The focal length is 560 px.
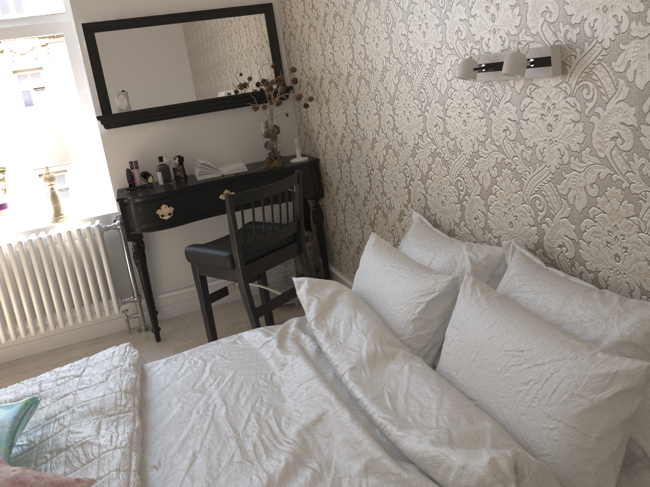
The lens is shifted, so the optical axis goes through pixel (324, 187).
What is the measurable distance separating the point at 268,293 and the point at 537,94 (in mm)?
1973

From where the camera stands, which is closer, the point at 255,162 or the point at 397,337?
the point at 397,337

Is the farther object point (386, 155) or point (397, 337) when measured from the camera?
point (386, 155)

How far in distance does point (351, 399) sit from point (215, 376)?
441mm

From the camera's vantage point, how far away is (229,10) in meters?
3.22

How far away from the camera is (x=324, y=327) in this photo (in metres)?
1.67

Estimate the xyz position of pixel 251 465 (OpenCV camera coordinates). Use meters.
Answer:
(-0.16, 0.60, 1.22)

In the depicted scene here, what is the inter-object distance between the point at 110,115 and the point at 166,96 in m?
0.33

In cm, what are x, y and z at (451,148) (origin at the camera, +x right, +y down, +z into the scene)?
(41, -13, 182)

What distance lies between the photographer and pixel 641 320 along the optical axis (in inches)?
42.7

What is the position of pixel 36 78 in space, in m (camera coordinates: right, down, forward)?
(-1.64, -0.62, 3.18)

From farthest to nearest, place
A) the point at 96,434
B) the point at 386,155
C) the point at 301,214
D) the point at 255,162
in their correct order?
the point at 255,162
the point at 301,214
the point at 386,155
the point at 96,434

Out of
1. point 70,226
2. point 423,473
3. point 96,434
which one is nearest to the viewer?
point 423,473

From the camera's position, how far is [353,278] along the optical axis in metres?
3.05

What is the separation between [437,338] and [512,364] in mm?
407

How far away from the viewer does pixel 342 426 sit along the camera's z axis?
4.05ft

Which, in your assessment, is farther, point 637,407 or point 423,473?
point 423,473

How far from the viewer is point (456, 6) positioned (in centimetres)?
164

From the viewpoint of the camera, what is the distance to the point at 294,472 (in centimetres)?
116

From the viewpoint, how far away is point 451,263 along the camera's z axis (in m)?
1.66

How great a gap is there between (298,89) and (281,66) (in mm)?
195

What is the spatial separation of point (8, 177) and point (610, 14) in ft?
10.4

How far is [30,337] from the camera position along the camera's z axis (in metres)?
3.12
